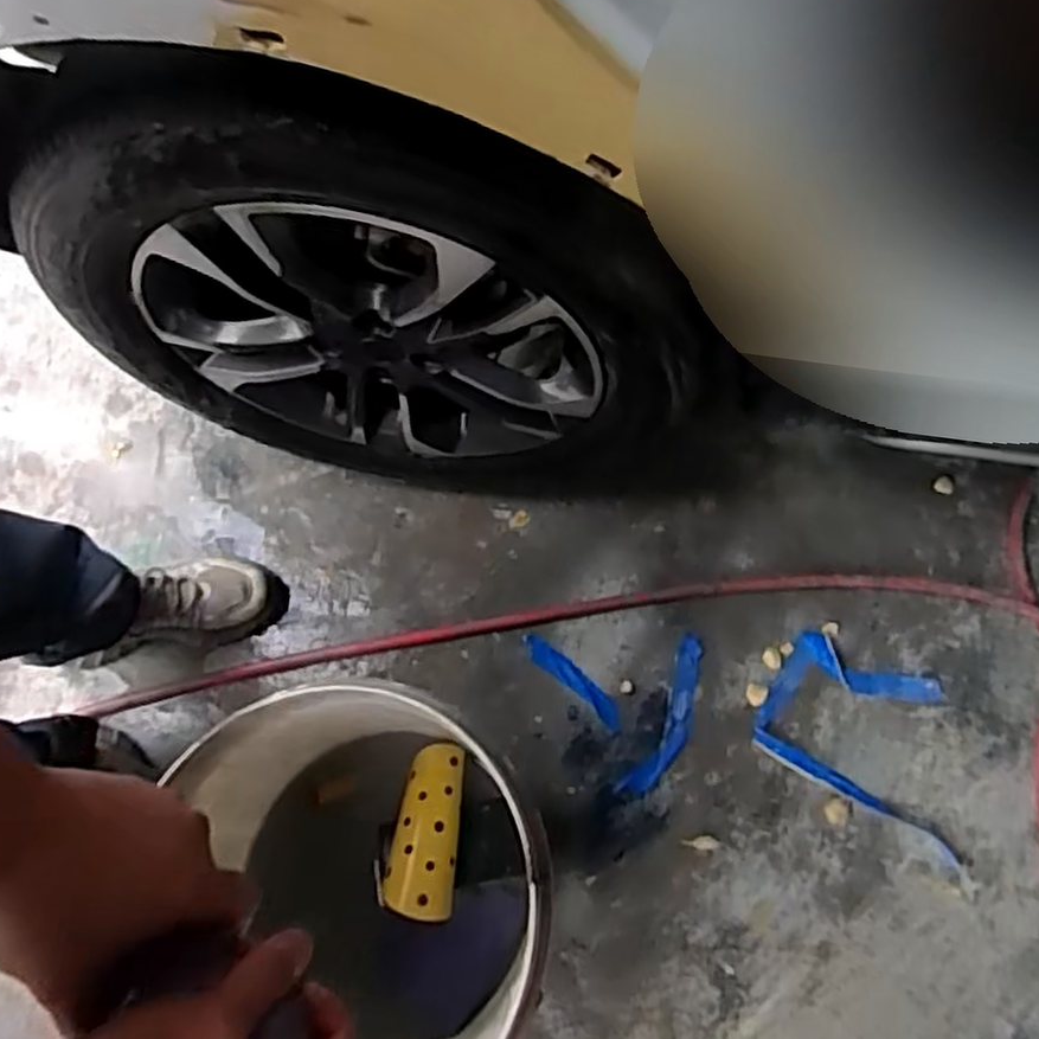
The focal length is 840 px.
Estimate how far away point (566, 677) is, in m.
0.990
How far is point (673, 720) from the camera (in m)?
0.964
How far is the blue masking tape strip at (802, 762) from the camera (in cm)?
96.5
